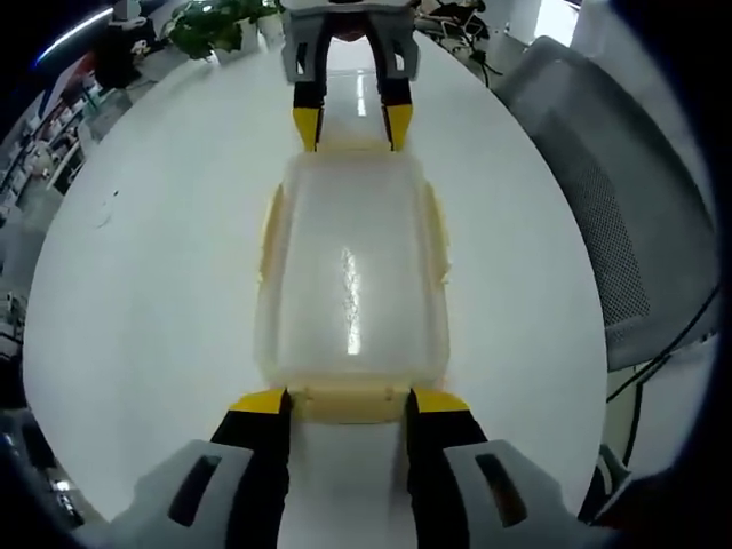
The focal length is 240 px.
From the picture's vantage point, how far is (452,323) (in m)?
0.14

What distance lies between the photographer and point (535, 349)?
128mm

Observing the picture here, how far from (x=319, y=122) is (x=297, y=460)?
235 millimetres

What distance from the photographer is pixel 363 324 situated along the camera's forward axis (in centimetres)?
13.1

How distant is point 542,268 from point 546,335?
0.05 meters

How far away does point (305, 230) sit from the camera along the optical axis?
15.3 centimetres

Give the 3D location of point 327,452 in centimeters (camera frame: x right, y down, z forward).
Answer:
(-1.8, 10.1, 11.2)

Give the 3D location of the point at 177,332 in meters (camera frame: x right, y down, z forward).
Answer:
(-0.135, 0.041, 0.139)

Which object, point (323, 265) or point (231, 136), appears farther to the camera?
point (231, 136)

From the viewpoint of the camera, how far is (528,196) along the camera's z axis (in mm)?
177

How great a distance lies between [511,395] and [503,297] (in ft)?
0.22

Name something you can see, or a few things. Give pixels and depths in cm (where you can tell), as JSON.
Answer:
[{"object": "end latch", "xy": [349, 410], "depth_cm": 11.1}, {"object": "grey mesh chair", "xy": [618, 219]}, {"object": "green plant", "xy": [219, 23]}, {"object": "white table", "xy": [150, 297]}, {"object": "clear plastic container", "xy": [349, 276]}]

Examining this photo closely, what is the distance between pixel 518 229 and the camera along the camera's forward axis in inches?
6.41

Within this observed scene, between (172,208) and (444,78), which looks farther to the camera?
(444,78)

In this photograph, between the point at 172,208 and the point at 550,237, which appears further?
the point at 172,208

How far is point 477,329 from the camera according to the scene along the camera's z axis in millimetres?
136

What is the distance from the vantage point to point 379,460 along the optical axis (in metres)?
0.11

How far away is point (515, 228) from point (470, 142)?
108 millimetres
